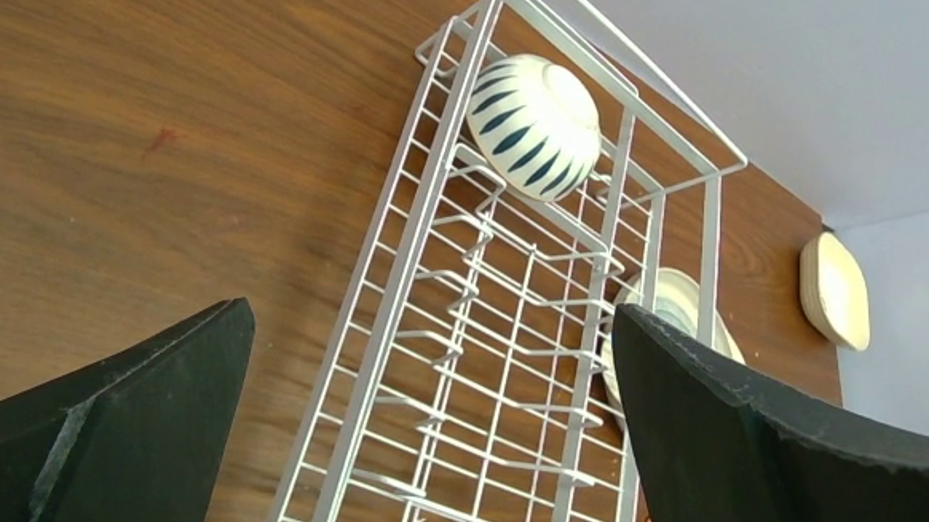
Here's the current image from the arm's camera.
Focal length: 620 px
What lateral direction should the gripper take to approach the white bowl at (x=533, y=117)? right
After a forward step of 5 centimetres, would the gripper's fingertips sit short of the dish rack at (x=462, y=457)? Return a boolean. True
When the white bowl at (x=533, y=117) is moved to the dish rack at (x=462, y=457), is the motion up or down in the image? down
